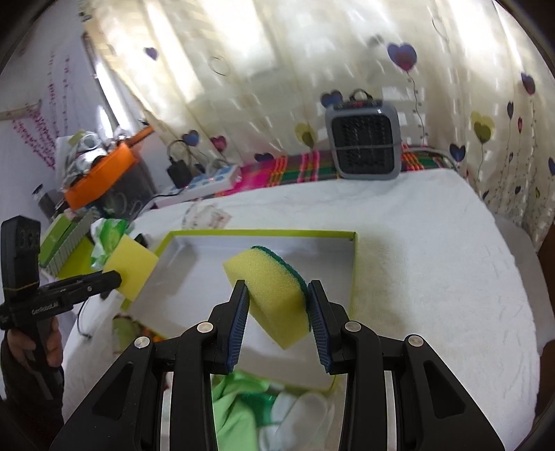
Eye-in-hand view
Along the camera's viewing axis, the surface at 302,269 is 9.0 inches out.
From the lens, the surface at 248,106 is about 16.0 inches away.
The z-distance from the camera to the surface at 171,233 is 12.4 inches.
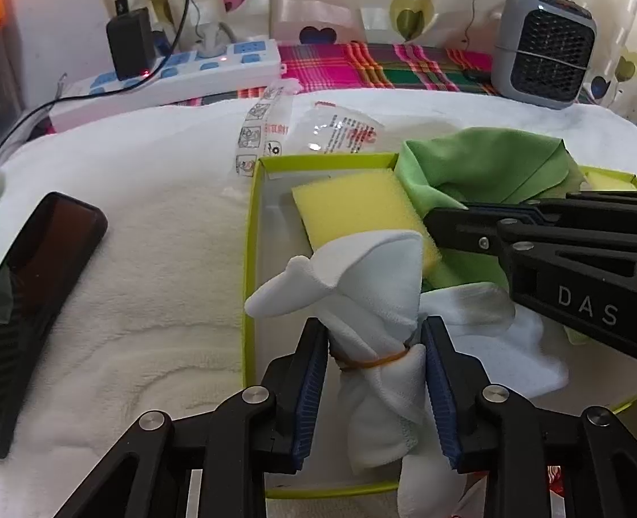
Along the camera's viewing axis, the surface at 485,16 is 13.5 inches out.
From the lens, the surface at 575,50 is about 9.9 inches away.
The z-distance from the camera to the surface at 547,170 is 6.1 inches.
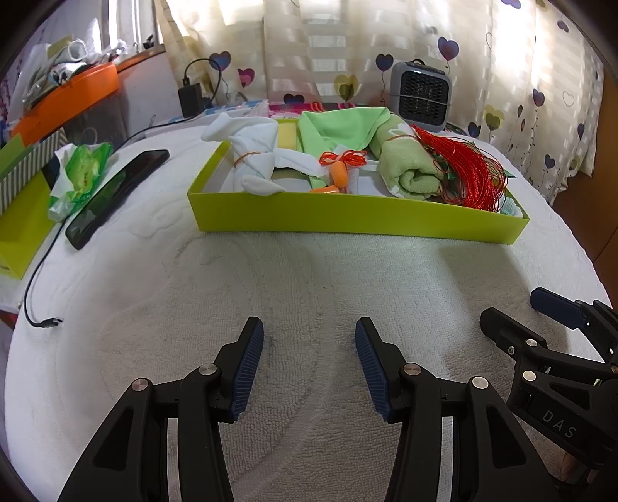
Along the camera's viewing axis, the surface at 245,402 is 2.8 inches out.
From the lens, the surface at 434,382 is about 2.6 inches away.
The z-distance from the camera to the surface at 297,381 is 4.2 inches.
